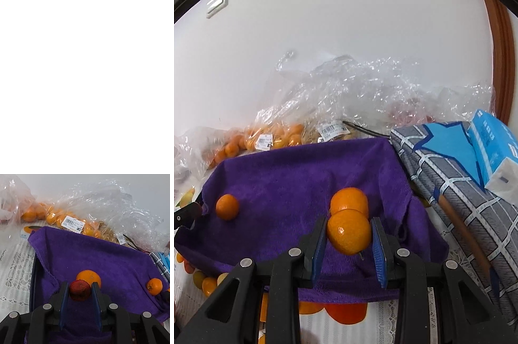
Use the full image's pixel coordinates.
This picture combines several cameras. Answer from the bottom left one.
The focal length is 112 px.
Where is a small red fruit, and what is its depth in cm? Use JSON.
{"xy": [80, 290], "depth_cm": 11.3}
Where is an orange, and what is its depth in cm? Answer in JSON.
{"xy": [90, 276], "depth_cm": 16.5}
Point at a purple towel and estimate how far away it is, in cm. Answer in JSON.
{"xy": [100, 257], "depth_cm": 26.4}
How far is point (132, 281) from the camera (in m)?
0.24
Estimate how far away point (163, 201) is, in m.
0.38
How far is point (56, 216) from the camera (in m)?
0.30
